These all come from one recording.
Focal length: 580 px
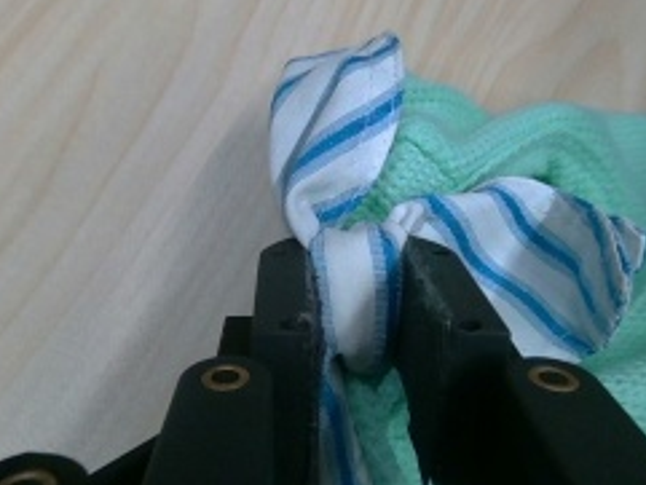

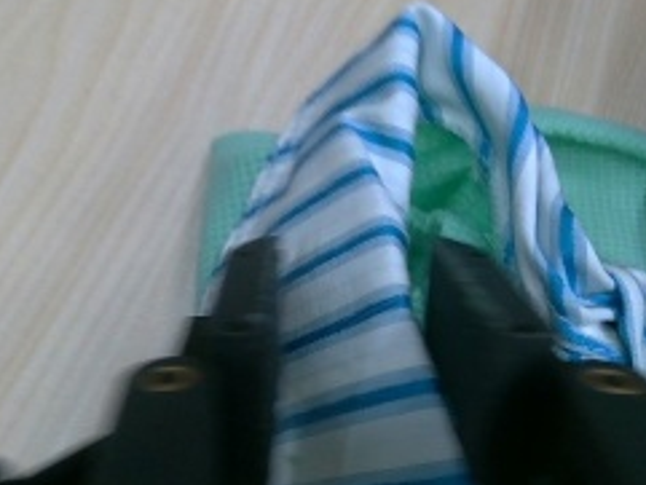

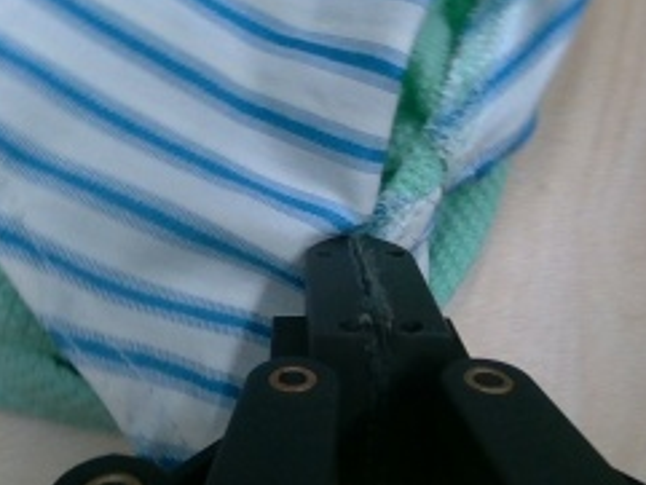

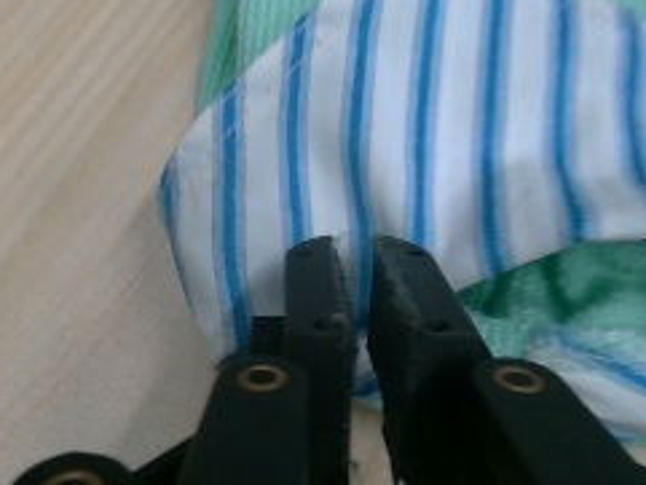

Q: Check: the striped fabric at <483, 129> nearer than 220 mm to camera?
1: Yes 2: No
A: 1
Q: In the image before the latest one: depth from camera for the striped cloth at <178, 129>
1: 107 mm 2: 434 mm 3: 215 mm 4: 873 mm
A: 1
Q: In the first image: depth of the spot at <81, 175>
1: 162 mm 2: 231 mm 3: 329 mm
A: 1
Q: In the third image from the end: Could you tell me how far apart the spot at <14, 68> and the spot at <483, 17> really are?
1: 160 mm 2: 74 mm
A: 1
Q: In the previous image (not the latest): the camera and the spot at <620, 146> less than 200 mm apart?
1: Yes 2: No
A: 1
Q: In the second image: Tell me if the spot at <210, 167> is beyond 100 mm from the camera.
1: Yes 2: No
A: 1
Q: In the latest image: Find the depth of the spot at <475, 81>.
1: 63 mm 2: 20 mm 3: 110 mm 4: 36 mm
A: 3
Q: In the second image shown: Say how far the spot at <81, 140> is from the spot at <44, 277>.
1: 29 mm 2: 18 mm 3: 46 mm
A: 3
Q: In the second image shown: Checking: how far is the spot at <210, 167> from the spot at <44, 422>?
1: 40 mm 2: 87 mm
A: 2
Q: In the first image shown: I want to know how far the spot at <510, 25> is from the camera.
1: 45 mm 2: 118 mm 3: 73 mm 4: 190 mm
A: 4
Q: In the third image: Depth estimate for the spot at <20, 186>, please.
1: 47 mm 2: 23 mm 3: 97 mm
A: 3
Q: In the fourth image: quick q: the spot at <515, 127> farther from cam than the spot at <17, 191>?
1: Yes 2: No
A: 2
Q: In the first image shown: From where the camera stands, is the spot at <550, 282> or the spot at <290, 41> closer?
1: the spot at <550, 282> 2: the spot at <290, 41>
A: 1
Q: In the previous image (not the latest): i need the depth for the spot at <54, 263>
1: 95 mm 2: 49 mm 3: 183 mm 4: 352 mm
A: 1
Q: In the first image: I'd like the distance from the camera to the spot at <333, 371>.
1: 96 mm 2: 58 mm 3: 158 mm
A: 1
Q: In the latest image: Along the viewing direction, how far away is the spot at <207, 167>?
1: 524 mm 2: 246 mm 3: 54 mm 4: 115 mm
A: 4
